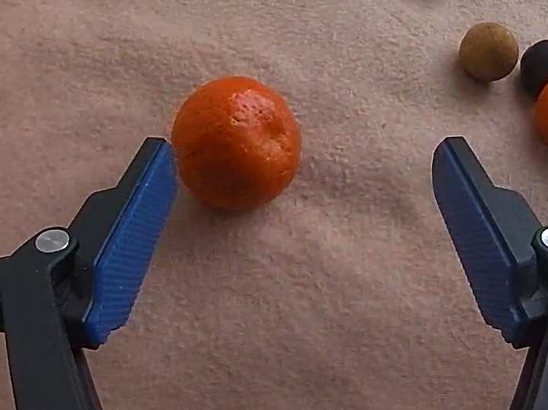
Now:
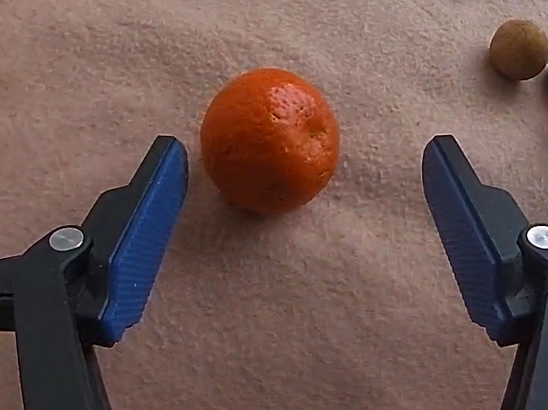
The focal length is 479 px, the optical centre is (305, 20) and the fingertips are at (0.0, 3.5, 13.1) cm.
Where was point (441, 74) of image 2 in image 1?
[409, 77]
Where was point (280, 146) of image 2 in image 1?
[239, 147]
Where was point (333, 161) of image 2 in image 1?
[295, 160]
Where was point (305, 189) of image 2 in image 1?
[266, 187]
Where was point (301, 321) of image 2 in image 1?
[267, 312]
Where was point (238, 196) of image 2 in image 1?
[205, 194]
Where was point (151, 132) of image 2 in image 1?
[131, 137]
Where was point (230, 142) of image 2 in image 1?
[195, 144]
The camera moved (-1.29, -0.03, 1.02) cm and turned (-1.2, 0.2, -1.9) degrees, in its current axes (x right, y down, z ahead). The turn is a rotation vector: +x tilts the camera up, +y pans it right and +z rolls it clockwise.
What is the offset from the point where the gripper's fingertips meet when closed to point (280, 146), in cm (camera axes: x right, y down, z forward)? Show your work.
Match in image 1: (239, 147)
Lens distortion: small
With the camera's turn undone = (239, 147) rotated by (1.2, -0.2, 1.9) degrees = (234, 134)
Parallax in x = 234 - 280 = -46 px
Pixels from centre = 234 - 305 = -71 px
Depth = (focal length * move right - pixels from centre * move ahead) / parallax = (479 * (-1.29) - (-71) * 1.02) / (-46) = (-617.91 - (-72.42)) / (-46) = -545.49 / (-46) = 11.9 cm
Right of the camera = (x - centre x) * depth / focal length = (280 - 305) * 11.9 / 479 = -0.6 cm
Down from the camera = (y - centre y) * depth / focal length = (146 - 20) * 11.9 / 479 = 3.1 cm
From the fingertips = (right, down, depth) - fingertips = (-0.6, 3.1, 11.9) - (0.0, 3.5, 13.1) = (-0.6, -0.4, -1.2) cm
Between the fingers? yes
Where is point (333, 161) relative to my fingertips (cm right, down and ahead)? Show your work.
Match in image 1: (295, 160)
Lens distortion: small
With the camera's turn undone = (295, 160) rotated by (1.2, -0.2, 1.9) degrees = (289, 149)
Parallax in x = 289 - 333 = -44 px
Pixels from centre = 289 - 305 = -16 px
Depth = (focal length * move right - pixels from centre * move ahead) / parallax = (479 * (-1.29) - (-16) * 1.02) / (-44) = (-617.91 - (-16.32)) / (-44) = -601.59 / (-44) = 13.7 cm
Right of the camera ≈ 0.8 cm
Down from the camera ≈ 4.2 cm
From the fingertips = (right, down, depth) - fingertips = (0.8, 4.2, 13.7) - (0.0, 3.5, 13.1) = (0.8, 0.7, 0.6) cm
Between the fingers? yes
